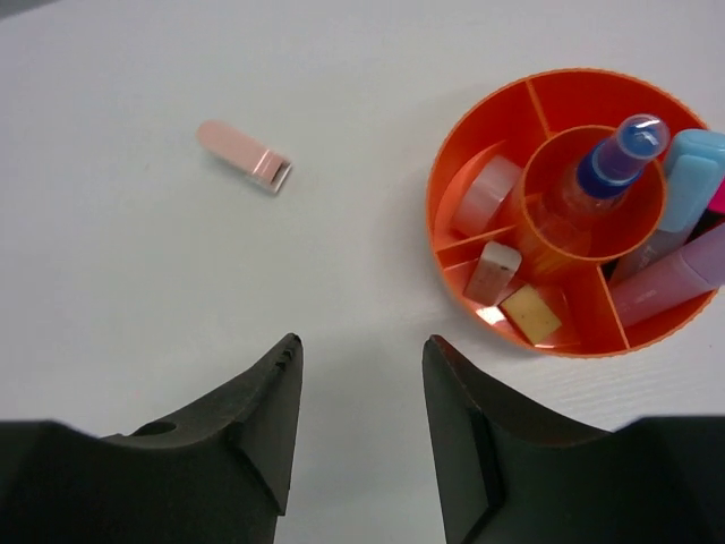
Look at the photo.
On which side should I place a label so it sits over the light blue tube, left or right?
Right
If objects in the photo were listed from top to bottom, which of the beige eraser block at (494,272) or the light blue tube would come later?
The beige eraser block
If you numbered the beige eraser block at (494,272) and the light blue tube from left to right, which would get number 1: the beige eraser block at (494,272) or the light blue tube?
The beige eraser block
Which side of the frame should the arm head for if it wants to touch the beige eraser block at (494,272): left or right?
Right
